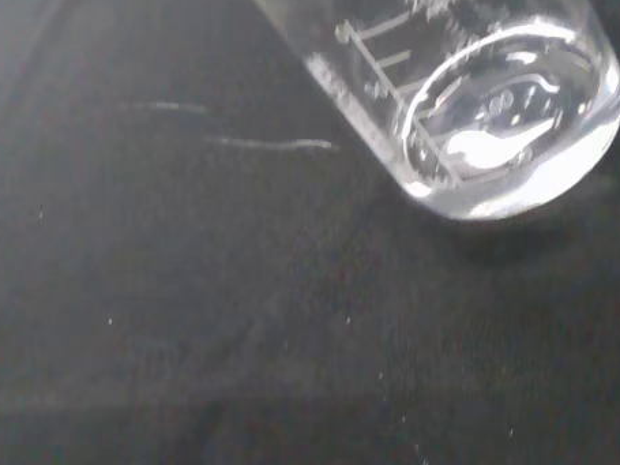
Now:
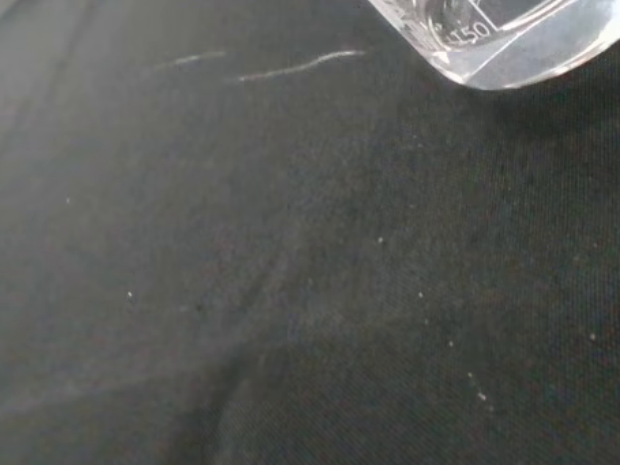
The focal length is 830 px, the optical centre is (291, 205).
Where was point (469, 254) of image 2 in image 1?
[422, 349]
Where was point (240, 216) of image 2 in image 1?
[221, 272]
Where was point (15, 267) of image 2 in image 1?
out of view
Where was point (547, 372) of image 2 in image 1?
[475, 455]
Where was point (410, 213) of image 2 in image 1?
[375, 304]
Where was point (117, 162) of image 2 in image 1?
[94, 190]
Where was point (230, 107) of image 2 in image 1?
[212, 165]
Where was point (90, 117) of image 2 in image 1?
[62, 136]
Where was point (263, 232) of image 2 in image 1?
[244, 292]
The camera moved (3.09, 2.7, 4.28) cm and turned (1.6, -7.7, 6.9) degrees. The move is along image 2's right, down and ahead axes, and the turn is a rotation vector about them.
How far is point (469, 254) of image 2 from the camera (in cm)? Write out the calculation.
Match in image 1: (422, 349)
Lens distortion: small
With the camera's turn undone = (422, 349) rotated by (-1.6, 7.7, -6.9) degrees = (559, 354)
Disparity in y = 354 − 254 = 100 px
Pixels from centre = 354 − 205 = 149 px
Depth = (focal length × move down − pixels from centre × move ahead) / disparity = (830 × 2.7 − 149 × 4.28) / 100 = (2241 − 637.72) / 100 = 1603.28 / 100 = 16.0 cm
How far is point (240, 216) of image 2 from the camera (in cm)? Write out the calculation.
Match in image 1: (221, 272)
Lens distortion: small
With the camera's turn undone = (221, 272) rotated by (-1.6, 7.7, -6.9) degrees = (342, 296)
Disparity in x = 342 − 240 = 102 px
Pixels from centre = 342 − 291 = 51 px
Depth = (focal length × move right − pixels from centre × move ahead) / disparity = (830 × 3.09 − 51 × 4.28) / 102 = (2564.7 − 218.28) / 102 = 2346.42 / 102 = 23.0 cm
